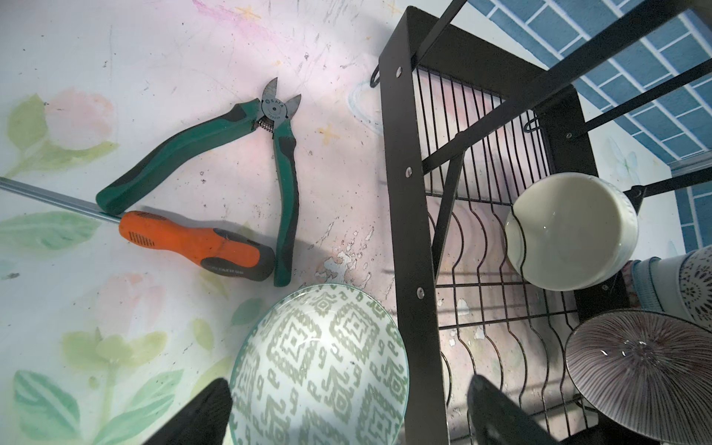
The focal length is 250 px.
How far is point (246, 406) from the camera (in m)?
0.152
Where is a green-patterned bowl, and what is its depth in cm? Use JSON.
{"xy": [319, 366], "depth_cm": 20.7}
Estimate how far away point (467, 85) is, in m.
0.337
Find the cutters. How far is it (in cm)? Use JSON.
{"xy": [287, 193], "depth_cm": 21.2}
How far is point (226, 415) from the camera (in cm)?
8.9
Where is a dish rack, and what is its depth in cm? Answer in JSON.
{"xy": [408, 231], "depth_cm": 21.4}
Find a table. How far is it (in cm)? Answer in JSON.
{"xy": [154, 57], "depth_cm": 21.1}
